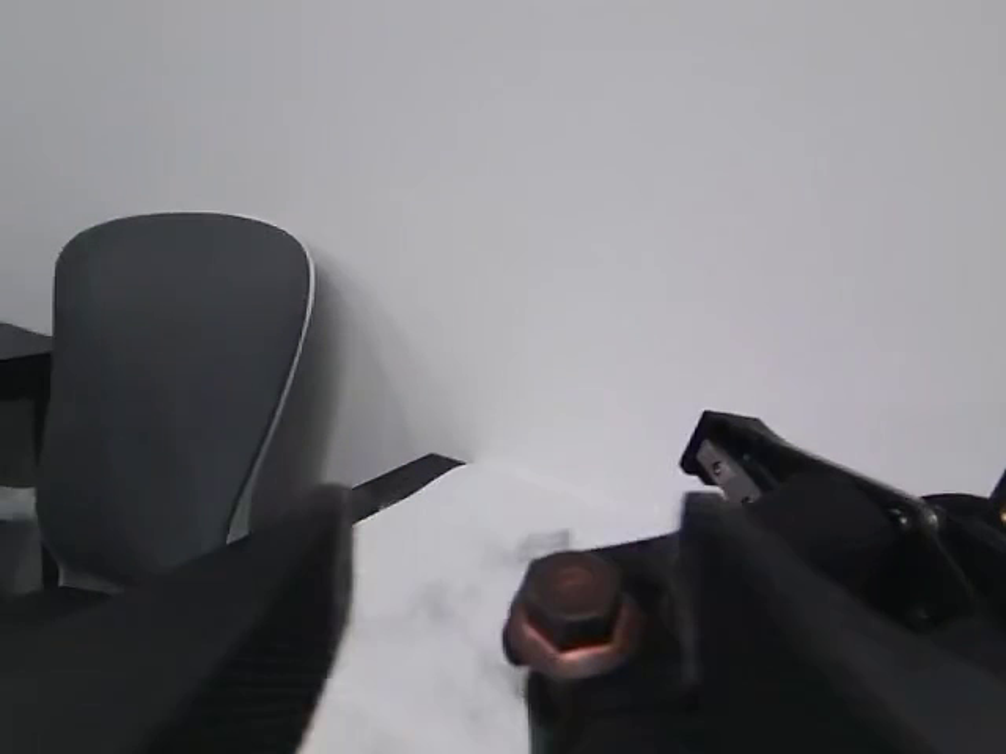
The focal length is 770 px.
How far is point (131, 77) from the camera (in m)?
1.097
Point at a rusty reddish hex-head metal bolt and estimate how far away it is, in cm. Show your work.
Position in the image: (574, 624)
Edges: (552, 675), (603, 559)
Size in the image = sqrt((603 - 552)^2 + (675 - 559)^2) = 127 px
True size ≈ 1.8 cm
Distance = focal length * true size / size in the image = 770 * 1.8 / 127 = 10.9 cm
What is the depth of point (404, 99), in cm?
86.3
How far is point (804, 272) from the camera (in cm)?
68.2
